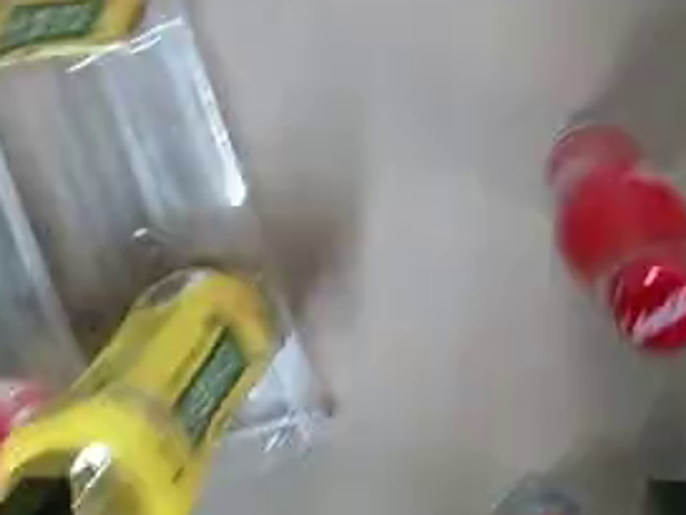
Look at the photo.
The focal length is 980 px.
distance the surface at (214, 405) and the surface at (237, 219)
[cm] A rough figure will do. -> About 11cm
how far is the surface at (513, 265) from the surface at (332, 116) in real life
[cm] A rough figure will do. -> About 11cm
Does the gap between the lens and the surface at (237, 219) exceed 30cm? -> Yes
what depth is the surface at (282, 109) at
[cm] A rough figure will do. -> About 47cm
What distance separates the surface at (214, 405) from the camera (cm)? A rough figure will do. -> About 41cm
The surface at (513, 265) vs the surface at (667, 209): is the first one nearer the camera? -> No
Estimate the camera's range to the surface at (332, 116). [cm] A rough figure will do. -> About 47cm
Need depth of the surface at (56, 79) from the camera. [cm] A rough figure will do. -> About 48cm
